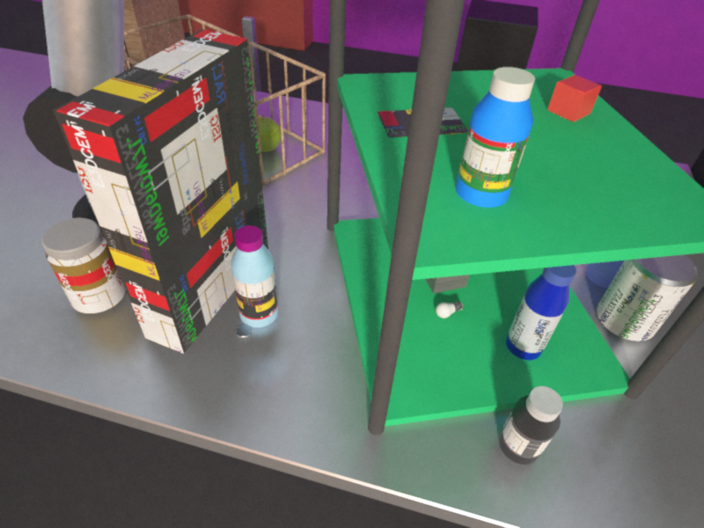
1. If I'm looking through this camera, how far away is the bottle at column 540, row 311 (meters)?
0.531
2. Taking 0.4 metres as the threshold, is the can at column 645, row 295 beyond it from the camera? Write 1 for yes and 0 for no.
1
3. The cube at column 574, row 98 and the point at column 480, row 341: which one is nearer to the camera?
cube at column 574, row 98
